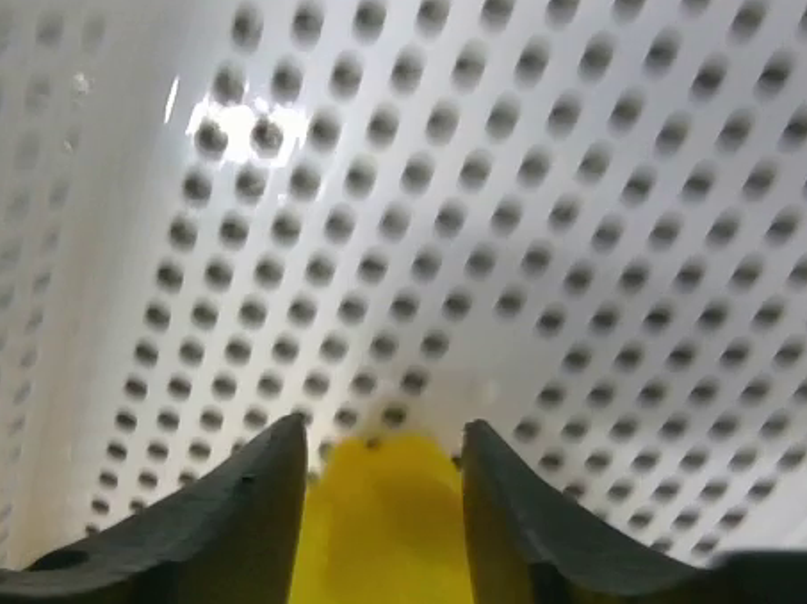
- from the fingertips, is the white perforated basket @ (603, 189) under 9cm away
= yep
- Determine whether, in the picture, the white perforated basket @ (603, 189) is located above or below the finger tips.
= above
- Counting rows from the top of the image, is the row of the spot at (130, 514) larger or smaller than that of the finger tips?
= larger
